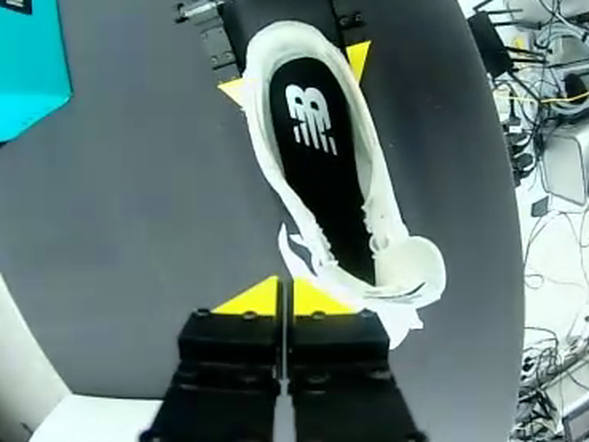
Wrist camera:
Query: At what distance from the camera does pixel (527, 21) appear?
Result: Approx. 67.2 cm.
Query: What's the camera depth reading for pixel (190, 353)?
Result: Approx. 8.4 cm.
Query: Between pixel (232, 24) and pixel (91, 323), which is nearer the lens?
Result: Pixel (232, 24).
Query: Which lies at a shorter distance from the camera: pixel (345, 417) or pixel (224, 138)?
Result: Pixel (345, 417).
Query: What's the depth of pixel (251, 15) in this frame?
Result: Approx. 26.1 cm.
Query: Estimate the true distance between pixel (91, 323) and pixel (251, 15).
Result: Approx. 41.7 cm.
